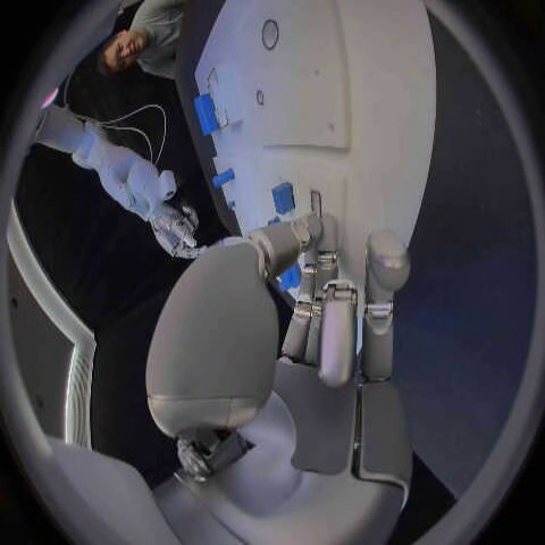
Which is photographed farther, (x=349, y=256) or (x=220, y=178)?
(x=220, y=178)

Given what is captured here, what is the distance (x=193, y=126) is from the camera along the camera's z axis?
332mm

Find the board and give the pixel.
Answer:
(363, 101)

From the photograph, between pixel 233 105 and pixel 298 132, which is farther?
pixel 233 105

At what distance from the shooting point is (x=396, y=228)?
0.286 ft

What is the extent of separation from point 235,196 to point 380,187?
269 mm

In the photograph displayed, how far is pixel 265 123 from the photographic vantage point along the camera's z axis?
5.03 inches

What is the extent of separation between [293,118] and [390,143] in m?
0.07

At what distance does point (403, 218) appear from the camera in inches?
3.10

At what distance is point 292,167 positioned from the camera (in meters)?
0.14

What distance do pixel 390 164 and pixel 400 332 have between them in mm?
126

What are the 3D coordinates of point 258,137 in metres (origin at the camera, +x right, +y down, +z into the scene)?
(-0.020, -0.124, 0.151)

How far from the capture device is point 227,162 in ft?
0.82

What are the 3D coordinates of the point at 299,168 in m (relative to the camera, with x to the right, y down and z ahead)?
(0.021, -0.077, 0.129)

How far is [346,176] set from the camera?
9.9 cm

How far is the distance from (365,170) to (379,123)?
0.03m

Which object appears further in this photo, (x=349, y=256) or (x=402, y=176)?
(x=349, y=256)

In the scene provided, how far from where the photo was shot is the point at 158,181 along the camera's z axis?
28.3 cm
